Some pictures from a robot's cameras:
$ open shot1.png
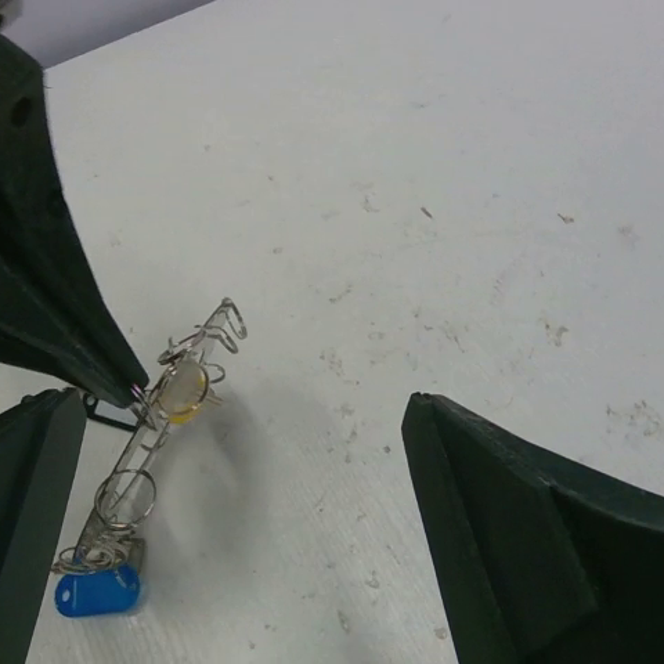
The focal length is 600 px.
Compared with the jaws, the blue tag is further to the left in the image.
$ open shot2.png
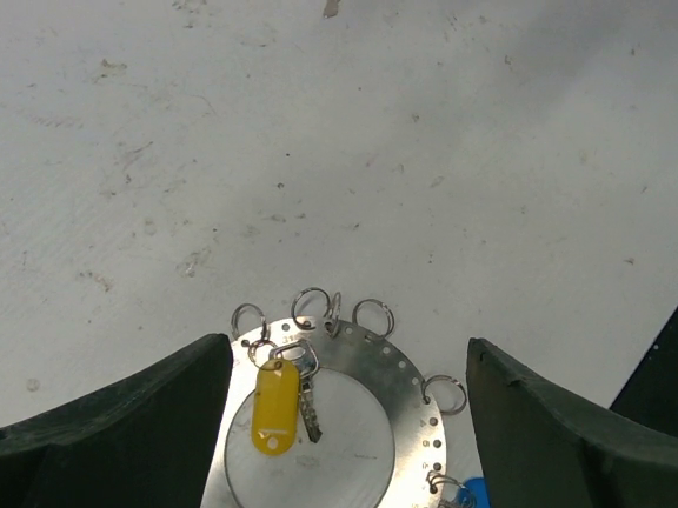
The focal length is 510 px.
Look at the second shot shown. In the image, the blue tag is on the right.
